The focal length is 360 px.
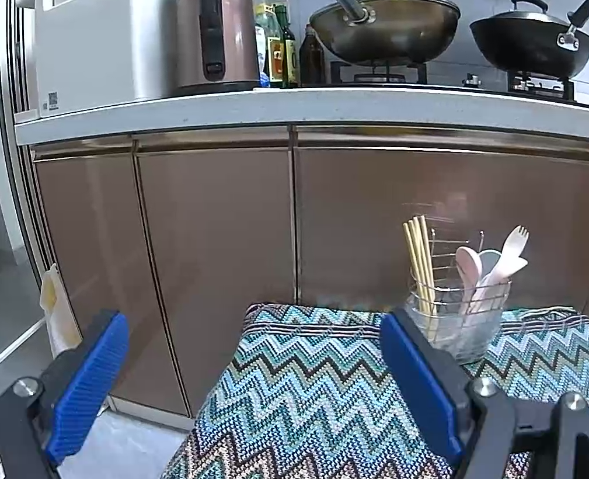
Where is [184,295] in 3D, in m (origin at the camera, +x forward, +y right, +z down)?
(0.628, -0.199, 0.104)

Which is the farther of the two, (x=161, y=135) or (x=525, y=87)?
(x=525, y=87)

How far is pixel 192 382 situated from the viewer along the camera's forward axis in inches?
28.68

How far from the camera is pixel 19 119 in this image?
545mm

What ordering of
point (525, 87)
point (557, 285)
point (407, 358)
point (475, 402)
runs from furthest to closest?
point (525, 87), point (557, 285), point (407, 358), point (475, 402)

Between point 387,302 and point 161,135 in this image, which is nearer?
point 161,135

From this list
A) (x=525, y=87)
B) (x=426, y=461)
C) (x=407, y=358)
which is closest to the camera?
(x=407, y=358)

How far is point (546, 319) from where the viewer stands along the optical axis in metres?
0.499

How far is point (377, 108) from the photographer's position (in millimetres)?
446

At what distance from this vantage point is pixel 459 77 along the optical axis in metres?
0.910

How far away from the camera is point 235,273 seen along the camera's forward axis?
0.592 m

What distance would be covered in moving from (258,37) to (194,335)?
2.073 ft

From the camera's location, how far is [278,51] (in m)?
0.746

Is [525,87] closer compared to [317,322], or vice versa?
[317,322]

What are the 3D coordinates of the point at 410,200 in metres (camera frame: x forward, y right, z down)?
(0.497, 0.167, -0.054)

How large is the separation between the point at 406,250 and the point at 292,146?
232 millimetres

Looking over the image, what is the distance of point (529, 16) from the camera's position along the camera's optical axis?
0.499 meters

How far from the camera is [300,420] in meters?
0.371

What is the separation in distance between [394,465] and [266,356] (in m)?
0.232

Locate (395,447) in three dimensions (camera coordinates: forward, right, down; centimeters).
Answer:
(33.1, 11.4, 22.4)

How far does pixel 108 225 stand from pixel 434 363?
2.081 feet

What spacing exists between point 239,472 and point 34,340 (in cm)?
87.7

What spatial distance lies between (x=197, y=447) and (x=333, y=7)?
0.699 m
